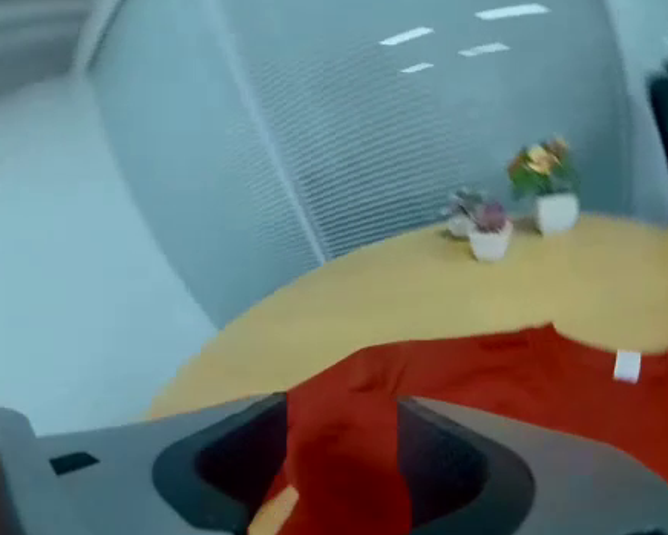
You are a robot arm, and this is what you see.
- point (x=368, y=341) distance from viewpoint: 26 cm
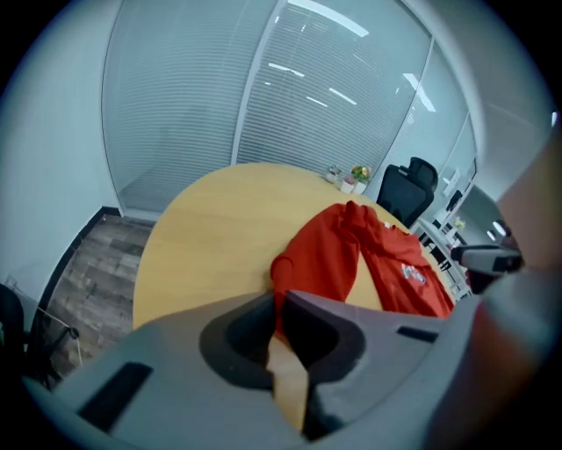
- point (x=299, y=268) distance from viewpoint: 17 cm
